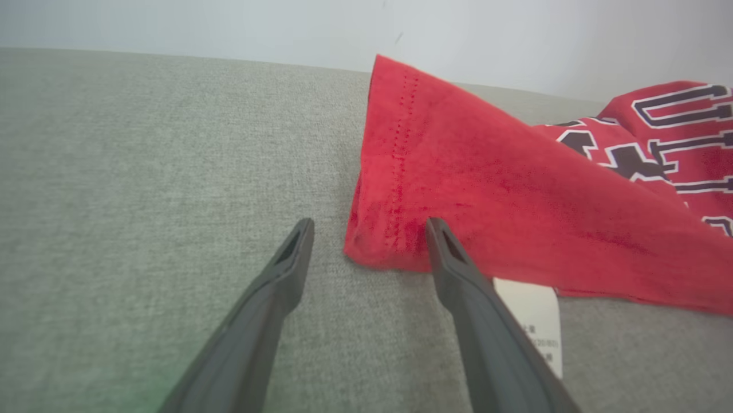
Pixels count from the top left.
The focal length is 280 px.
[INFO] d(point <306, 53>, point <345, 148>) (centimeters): 33
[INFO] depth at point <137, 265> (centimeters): 9
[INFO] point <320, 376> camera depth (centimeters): 8
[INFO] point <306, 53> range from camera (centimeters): 40
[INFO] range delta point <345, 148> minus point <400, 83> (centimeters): 4
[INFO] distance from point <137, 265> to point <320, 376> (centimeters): 7
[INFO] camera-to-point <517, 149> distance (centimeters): 12
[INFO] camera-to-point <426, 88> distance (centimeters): 12
